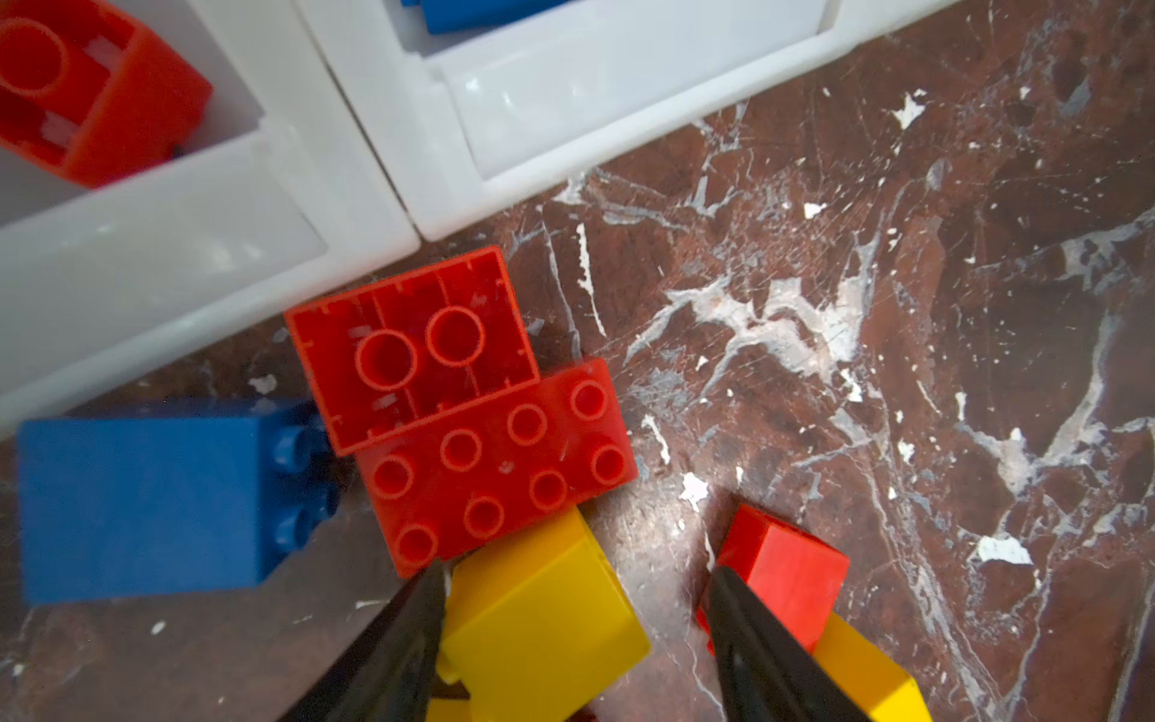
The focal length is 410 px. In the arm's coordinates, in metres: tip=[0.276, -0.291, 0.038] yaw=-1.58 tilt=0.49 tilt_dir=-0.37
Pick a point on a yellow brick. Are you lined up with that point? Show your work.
Yellow brick: pixel (543, 635)
Where the gripper would land: (572, 593)
Error right in the picture ≈ -0.007 m
Error up in the picture ≈ -0.007 m
Picture right, in the arm's axes = (cos(yaw), sin(yaw)) = (cos(-1.58), sin(-1.58)) = (-0.009, -1.000)
Picture up, in the arm's axes = (-sin(yaw), cos(yaw)) = (1.000, -0.009)
Move = error right × picture right + error up × picture up = -0.007 × (-0.009, -1.000) + (-0.007) × (1.000, -0.009) = (-0.007, 0.007) m
Goal = tip + move = (0.276, -0.291) + (-0.007, 0.007) = (0.269, -0.284) m
Distance to move = √((-0.007)² + 0.007²) = 0.010 m
Lined up (within 0.02 m)? 0.010 < 0.02, so yes
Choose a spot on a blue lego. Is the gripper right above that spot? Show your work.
Blue lego: pixel (170, 497)
Where the gripper would land: (572, 593)
Error right in the picture ≈ -0.078 m
Error up in the picture ≈ 0.026 m
Picture right, in the arm's axes = (cos(yaw), sin(yaw)) = (cos(-1.58), sin(-1.58)) = (-0.009, -1.000)
Picture up, in the arm's axes = (-sin(yaw), cos(yaw)) = (1.000, -0.009)
Move = error right × picture right + error up × picture up = -0.078 × (-0.009, -1.000) + 0.026 × (1.000, -0.009) = (0.027, 0.078) m
Goal = tip + move = (0.276, -0.291) + (0.027, 0.078) = (0.303, -0.213) m
Distance to move = √(0.027² + 0.078²) = 0.083 m
Lined up (within 0.02 m)? 0.083 ≥ 0.02, so no
